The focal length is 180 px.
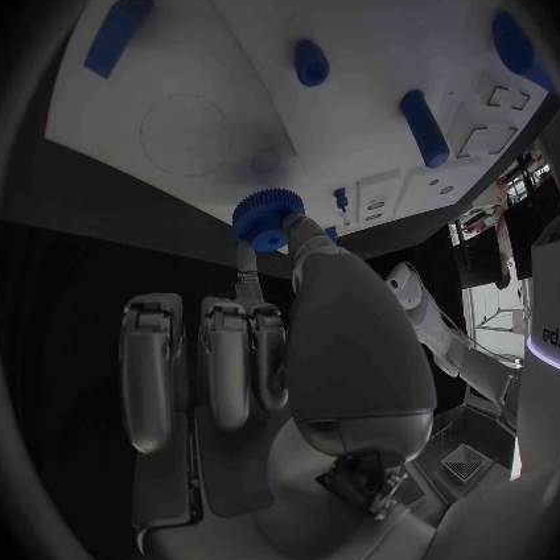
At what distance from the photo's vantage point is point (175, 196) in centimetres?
14.1

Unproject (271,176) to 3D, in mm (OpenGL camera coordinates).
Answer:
(-8, 75, -150)

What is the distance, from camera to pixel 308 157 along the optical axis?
121 millimetres

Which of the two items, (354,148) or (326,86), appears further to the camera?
(354,148)

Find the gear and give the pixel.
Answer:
(267, 217)

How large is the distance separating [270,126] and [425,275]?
1.664 meters

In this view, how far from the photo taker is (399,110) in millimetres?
76

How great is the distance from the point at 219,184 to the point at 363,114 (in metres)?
0.122

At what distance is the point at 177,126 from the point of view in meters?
0.082

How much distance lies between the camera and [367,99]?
7.3 centimetres

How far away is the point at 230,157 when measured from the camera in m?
0.119

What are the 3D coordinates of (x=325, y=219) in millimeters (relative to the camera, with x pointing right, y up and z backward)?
(69, 73, -259)

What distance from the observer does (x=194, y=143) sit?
3.87 inches

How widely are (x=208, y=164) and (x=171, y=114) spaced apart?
0.047 metres

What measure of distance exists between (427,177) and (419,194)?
45 mm

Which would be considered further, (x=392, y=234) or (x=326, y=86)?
(x=392, y=234)

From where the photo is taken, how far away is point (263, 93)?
0.256ft
